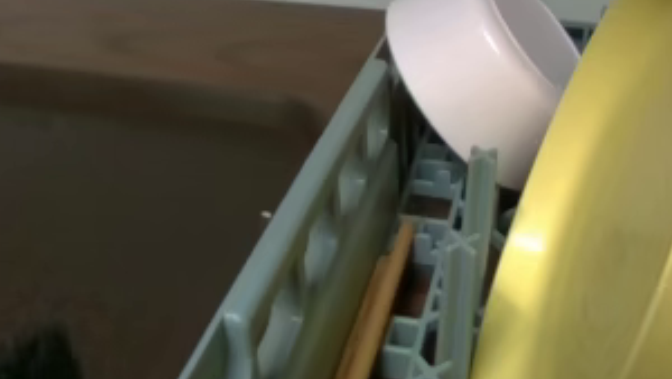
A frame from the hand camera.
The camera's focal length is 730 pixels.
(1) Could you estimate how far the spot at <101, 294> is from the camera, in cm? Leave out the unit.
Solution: 35.5
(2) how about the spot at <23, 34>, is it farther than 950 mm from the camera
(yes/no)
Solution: No
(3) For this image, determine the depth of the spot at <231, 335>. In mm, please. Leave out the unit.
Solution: 206
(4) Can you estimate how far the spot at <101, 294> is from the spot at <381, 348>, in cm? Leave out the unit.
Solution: 13.7
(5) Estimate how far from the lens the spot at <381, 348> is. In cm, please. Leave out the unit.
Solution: 30.1
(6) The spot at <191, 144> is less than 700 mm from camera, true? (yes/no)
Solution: Yes
